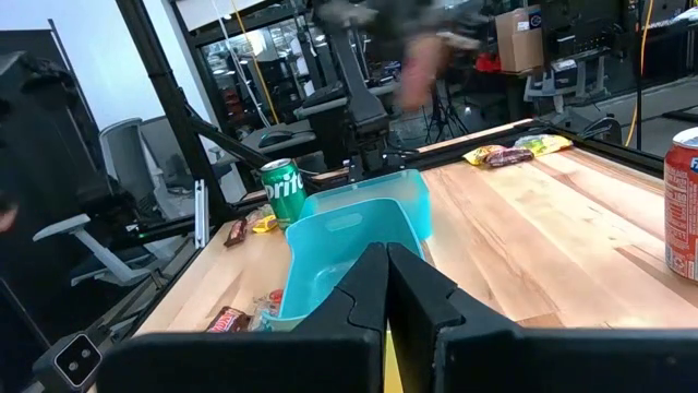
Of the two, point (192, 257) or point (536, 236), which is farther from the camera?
point (192, 257)

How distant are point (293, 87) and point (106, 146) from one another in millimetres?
2359

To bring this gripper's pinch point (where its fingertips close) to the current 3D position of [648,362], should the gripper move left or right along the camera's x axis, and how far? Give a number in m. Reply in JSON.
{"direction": "right", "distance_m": 0.019}

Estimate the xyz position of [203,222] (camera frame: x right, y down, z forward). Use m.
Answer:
(-0.312, 0.052, 0.722)

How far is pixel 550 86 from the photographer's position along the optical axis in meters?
2.506

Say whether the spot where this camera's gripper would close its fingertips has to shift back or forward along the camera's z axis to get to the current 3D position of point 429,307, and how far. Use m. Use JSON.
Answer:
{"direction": "back", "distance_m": 0.043}

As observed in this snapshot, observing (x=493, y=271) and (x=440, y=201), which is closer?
(x=493, y=271)

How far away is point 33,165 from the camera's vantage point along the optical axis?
6.418 feet

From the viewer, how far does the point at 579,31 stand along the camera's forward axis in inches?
85.62

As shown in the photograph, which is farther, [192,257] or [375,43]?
[192,257]

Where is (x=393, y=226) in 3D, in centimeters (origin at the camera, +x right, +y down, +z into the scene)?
(4.7, 3.7, 44.3)

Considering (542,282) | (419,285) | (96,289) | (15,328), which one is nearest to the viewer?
(419,285)

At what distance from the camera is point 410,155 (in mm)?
814

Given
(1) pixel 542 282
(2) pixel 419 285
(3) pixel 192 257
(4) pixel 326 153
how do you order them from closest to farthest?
(2) pixel 419 285 → (1) pixel 542 282 → (3) pixel 192 257 → (4) pixel 326 153

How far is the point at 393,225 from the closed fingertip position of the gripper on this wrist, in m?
0.336

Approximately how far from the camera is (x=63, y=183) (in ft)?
6.843

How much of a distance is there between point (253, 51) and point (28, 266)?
102.81 inches

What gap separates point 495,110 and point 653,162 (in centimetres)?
328.8

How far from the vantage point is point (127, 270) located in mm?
1700

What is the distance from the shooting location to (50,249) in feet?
6.502

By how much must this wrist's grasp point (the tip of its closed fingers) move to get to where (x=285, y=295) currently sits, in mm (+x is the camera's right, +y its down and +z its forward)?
(-82, 81, 249)

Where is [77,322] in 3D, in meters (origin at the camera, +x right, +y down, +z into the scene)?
(-1.651, 0.746, 2.076)

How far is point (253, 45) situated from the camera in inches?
141.61

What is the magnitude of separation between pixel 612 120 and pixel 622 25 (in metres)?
2.125

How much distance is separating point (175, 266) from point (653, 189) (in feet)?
2.473

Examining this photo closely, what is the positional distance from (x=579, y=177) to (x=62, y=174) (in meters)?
2.606

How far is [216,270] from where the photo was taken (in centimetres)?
58.0
